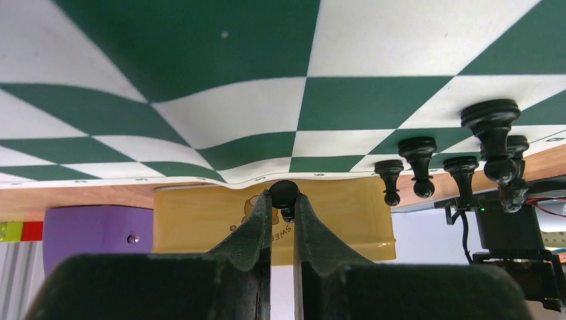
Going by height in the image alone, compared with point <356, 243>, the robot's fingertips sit higher.
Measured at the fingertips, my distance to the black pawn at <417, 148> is 3 in.
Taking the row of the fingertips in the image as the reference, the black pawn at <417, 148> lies above it.
